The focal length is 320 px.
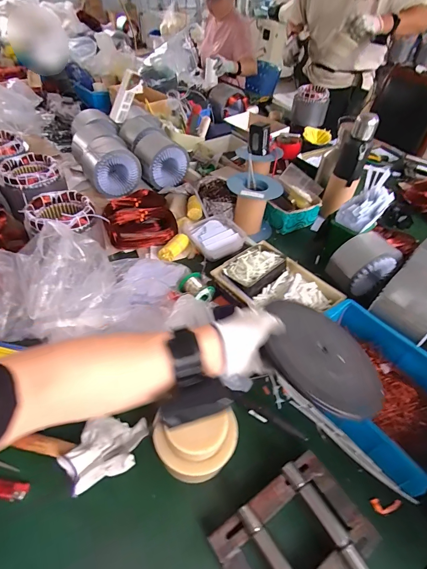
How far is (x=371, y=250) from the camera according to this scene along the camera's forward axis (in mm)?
709

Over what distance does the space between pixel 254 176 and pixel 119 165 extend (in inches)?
17.81

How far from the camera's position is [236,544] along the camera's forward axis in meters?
0.425

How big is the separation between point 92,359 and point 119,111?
3.731ft

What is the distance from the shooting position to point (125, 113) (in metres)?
1.204

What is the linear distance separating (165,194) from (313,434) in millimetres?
856

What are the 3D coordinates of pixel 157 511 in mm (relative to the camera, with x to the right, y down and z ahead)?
(-82, 334, 476)

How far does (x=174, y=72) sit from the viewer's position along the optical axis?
62.11 inches

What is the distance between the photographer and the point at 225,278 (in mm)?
742

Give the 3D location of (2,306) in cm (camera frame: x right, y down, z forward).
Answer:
(-37.9, 4.0, 56.8)

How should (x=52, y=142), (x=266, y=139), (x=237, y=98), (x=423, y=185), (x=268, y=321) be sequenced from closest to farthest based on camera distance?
(x=268, y=321) < (x=266, y=139) < (x=423, y=185) < (x=52, y=142) < (x=237, y=98)

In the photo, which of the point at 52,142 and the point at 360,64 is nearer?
the point at 52,142

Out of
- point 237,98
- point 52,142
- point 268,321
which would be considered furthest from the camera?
point 237,98

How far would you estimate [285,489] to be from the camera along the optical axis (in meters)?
0.475

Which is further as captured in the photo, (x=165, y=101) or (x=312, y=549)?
(x=165, y=101)

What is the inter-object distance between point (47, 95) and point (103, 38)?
0.443 metres

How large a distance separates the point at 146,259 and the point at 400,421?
24.52 inches

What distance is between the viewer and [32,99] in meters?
1.579

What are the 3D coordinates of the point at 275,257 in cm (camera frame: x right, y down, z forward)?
(14.5, -6.5, 75.7)

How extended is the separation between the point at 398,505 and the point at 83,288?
2.077 ft

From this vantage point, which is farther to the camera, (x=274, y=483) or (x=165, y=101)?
(x=165, y=101)

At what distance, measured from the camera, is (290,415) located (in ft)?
1.930

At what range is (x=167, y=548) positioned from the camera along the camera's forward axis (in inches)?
17.95
